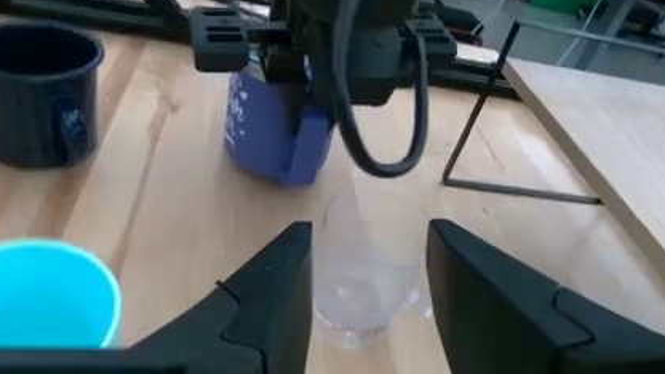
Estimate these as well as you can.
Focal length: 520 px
Q1. Quick one: depth of point <398, 290> (mm)? Just the number.
A1. 405

Q2. i need the depth for point <571, 13>
(Unit: mm) Just the number.
A2. 3733

Q3. Which is closer to where the photo was taken from, point <549, 56> or point <222, 160>?
A3. point <222, 160>

Q4. Depth estimate for point <315, 167>, please. (Unit: mm) Just the number.
A4. 431

